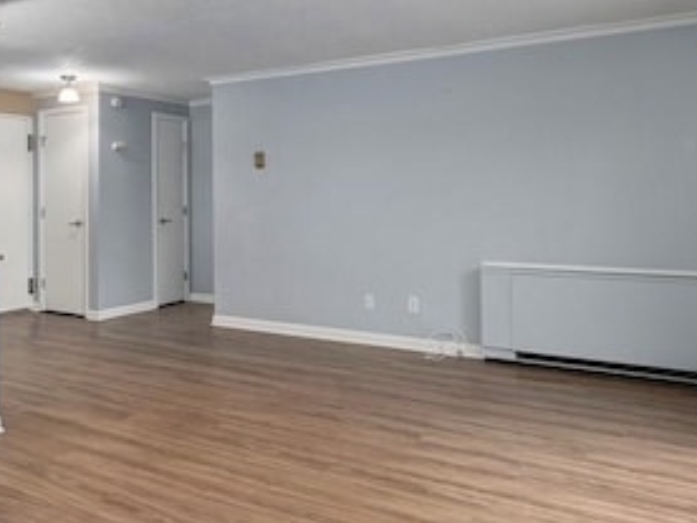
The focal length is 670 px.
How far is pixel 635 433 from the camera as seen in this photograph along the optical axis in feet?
12.7

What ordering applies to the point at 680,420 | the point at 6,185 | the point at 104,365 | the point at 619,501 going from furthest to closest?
the point at 6,185
the point at 104,365
the point at 680,420
the point at 619,501

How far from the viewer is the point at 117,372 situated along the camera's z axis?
15.3 feet

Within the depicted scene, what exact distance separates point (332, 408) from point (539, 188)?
2.30 metres

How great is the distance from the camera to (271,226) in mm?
6166

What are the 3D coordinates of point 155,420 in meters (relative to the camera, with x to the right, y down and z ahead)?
(-1.09, 0.87, 3.72)

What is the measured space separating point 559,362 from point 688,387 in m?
0.78

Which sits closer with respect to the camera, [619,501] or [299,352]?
[619,501]

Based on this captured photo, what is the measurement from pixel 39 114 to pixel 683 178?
5.97 meters

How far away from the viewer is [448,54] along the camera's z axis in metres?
5.31

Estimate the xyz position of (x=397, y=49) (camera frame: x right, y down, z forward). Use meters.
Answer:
(0.35, -1.68, 5.26)

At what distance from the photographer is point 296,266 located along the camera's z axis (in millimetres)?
6082

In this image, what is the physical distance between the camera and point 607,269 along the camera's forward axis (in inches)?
195

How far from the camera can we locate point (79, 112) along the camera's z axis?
257 inches

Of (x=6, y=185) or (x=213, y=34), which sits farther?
(x=6, y=185)

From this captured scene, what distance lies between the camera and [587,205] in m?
5.04

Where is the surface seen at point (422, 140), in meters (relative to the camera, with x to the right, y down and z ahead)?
(0.56, -0.99, 5.47)

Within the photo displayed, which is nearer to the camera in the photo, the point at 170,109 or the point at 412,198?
the point at 412,198

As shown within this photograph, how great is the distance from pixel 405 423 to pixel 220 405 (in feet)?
3.52

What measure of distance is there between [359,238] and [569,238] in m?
1.62

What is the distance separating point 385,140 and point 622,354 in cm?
231

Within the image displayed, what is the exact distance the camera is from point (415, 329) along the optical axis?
18.5ft

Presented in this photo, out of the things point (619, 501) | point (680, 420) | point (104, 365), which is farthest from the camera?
point (104, 365)
